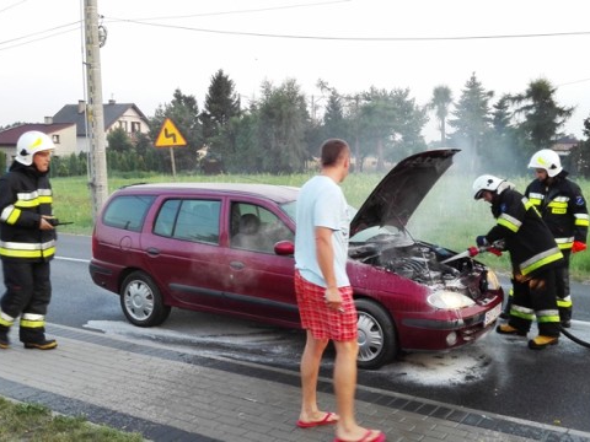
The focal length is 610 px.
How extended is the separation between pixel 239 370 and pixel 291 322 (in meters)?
0.75

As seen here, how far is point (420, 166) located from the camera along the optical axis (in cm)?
559

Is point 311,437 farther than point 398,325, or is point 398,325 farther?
point 398,325

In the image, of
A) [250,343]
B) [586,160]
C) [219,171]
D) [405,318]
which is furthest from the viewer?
[219,171]

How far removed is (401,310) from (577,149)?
115 feet

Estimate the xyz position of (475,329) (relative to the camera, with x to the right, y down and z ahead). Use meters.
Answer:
(1.54, 0.93, 5.16)

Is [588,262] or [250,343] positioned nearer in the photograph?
[250,343]

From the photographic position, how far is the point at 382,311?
17.1 ft

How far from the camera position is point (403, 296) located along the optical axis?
16.7 ft

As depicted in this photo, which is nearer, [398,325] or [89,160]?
[398,325]

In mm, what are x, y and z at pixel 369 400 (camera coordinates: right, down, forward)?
(549, 1329, 4500)

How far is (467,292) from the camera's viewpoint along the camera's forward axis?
537cm

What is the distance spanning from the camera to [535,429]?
4020 mm

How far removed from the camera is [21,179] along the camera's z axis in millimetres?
5766

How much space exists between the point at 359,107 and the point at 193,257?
37.4 meters

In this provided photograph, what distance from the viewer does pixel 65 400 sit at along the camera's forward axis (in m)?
4.61

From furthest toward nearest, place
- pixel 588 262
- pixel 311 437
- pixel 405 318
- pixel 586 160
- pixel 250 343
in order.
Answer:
1. pixel 586 160
2. pixel 588 262
3. pixel 250 343
4. pixel 405 318
5. pixel 311 437

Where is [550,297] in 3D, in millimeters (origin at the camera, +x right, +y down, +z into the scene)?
(2456, 740, 5781)

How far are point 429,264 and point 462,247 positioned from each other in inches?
243

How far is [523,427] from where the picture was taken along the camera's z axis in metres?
4.04

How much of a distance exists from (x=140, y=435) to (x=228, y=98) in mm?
64448

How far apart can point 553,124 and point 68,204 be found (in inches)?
1123

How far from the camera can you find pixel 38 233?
233 inches
